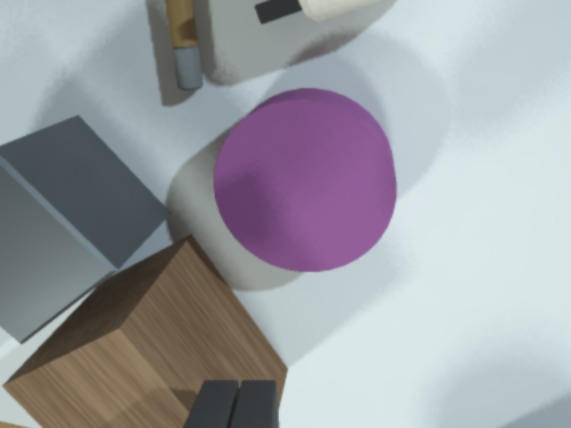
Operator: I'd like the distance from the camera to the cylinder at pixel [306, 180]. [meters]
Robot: 0.175 meters.
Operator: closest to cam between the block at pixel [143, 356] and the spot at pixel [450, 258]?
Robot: Pretty sure it's the block at pixel [143, 356].
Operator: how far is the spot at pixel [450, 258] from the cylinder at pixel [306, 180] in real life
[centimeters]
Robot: Around 7.1 centimeters, point to point.
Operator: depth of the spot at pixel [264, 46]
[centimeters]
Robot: Roughly 18.2 centimeters from the viewpoint.
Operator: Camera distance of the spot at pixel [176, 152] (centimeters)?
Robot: About 20.3 centimeters.
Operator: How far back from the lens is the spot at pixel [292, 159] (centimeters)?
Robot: Close to 17.3 centimeters.
